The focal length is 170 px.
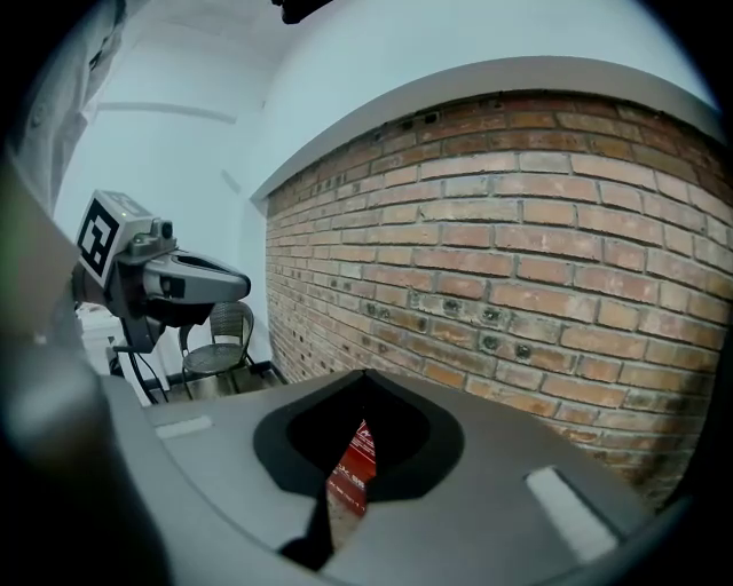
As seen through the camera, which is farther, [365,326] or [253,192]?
[253,192]

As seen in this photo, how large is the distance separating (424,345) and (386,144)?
623 mm

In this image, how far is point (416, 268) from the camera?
0.45 m

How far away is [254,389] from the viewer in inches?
41.89

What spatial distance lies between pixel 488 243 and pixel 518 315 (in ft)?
0.55

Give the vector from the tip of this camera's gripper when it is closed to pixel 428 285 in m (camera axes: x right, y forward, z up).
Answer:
(0.162, 0.320, 0.052)

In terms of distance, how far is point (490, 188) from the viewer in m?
0.30

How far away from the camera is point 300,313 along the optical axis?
2.876ft

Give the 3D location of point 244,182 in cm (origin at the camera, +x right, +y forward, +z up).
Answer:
(-92.1, 100.8, 76.5)

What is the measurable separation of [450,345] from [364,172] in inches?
23.51

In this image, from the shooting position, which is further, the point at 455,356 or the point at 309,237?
the point at 309,237

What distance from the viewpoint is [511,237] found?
0.29 m

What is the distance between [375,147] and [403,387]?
0.66 m

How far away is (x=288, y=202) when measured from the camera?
913 millimetres

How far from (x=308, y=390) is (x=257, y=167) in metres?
1.32

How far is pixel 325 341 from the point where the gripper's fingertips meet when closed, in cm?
69.5

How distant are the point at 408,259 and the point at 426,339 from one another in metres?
0.22

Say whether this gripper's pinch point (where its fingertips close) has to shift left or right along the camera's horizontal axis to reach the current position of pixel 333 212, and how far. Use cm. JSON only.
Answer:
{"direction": "left", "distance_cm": 12.9}

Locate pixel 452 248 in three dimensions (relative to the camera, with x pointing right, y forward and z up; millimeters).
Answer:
(202, 382, 86)

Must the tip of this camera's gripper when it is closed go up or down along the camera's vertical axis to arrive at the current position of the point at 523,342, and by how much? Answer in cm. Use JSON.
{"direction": "down", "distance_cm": 7.1}

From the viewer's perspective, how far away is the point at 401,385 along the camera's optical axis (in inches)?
3.44

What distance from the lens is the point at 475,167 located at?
1.041 ft

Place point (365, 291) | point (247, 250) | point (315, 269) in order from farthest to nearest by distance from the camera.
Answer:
point (247, 250) → point (315, 269) → point (365, 291)

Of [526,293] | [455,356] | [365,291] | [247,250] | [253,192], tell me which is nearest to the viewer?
[526,293]

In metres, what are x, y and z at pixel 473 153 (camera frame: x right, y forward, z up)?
(0.251, 0.314, 0.313)

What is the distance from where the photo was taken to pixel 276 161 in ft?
2.20

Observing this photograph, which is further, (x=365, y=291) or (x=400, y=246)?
(x=365, y=291)
